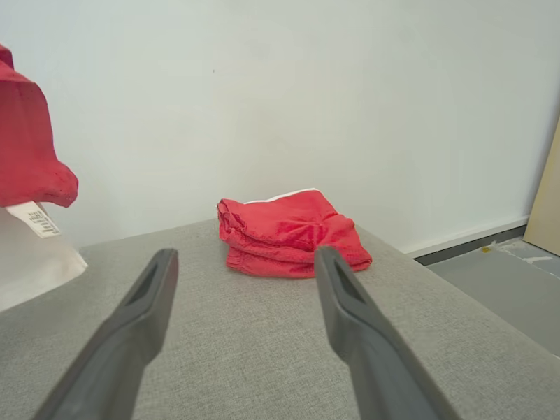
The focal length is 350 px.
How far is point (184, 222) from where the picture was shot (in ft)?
2.087

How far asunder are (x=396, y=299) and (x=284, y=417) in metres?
0.165

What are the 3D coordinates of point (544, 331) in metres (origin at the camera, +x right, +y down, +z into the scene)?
(0.558, 0.255, 0.719)

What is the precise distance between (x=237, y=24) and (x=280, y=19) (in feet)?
0.248

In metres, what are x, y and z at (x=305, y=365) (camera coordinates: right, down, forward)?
(0.019, 0.115, 0.247)

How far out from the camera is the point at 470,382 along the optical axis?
23.8 centimetres

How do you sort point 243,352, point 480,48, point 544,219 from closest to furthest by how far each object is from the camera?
1. point 243,352
2. point 480,48
3. point 544,219

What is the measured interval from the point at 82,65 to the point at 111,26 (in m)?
0.072

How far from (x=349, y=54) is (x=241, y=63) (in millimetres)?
209

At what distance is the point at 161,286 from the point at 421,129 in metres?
0.798

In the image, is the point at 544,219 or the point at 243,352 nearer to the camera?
the point at 243,352

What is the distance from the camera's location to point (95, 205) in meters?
0.571

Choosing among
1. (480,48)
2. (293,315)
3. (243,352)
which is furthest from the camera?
(480,48)

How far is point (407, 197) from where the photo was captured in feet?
2.722

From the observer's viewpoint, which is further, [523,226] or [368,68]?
[523,226]

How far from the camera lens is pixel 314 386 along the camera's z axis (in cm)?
23.0

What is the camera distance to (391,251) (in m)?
0.409

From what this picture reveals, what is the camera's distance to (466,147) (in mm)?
852

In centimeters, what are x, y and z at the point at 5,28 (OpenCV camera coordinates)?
(-37.8, -25.2, 46.7)

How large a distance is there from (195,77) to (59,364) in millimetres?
481

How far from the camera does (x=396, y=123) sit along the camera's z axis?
0.757 m

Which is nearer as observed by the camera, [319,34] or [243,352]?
[243,352]

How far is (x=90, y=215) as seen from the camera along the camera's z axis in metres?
0.573
